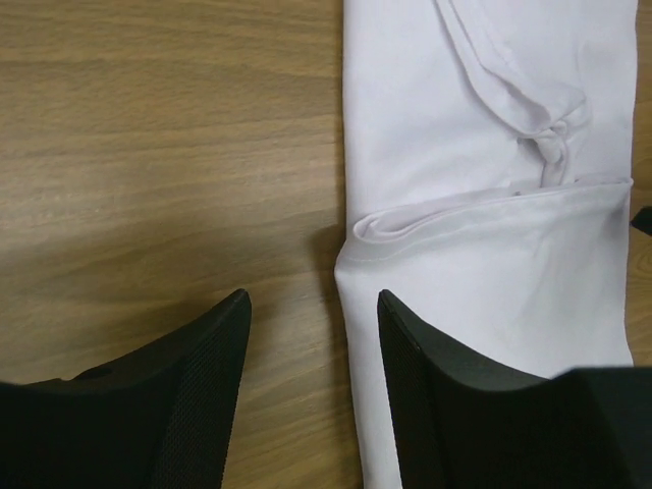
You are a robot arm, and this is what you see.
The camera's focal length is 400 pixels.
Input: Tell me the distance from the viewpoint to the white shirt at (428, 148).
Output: 20.3 cm
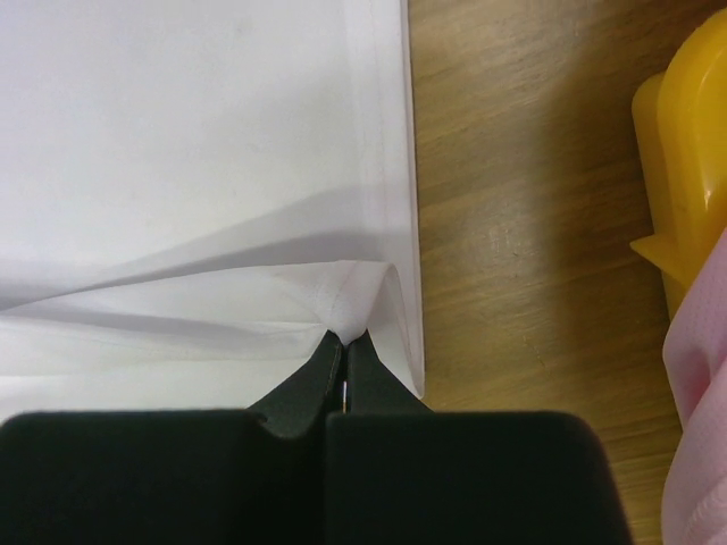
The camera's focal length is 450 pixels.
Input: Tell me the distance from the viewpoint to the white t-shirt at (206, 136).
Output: 16.3 cm
